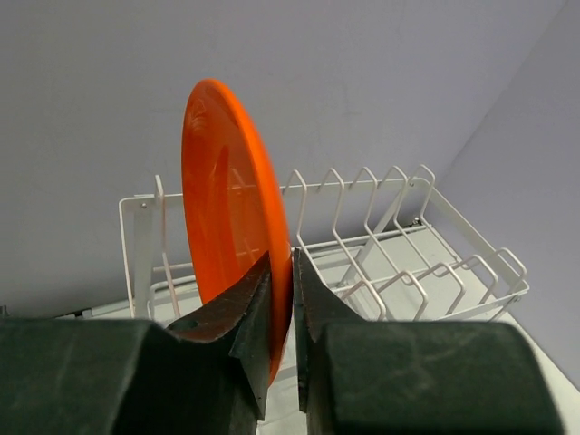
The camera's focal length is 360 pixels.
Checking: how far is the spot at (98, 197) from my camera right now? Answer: Around 0.358m
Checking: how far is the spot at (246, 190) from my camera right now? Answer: Around 0.200m
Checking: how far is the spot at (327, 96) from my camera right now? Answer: Around 0.403m
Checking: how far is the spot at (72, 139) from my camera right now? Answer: Around 0.302m
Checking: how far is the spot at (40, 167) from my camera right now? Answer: Around 0.308m
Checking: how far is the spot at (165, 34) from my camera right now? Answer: Around 0.277m
